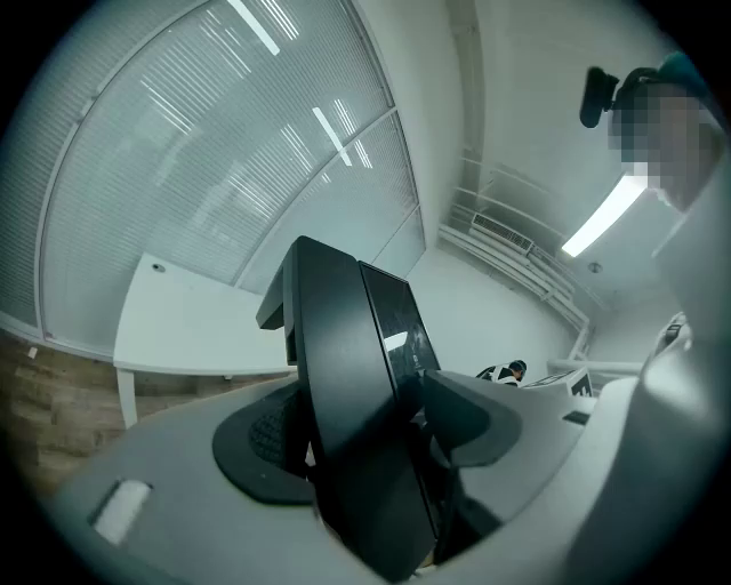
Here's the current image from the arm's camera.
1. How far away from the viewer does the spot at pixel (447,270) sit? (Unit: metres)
2.737 metres
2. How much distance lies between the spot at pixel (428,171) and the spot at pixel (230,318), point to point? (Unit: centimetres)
213.7 centimetres
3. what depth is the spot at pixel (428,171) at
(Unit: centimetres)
159.2 centimetres
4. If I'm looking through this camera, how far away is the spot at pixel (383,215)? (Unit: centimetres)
155.5 centimetres
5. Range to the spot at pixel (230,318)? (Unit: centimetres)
67.3 centimetres
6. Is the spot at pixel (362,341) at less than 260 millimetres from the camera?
yep
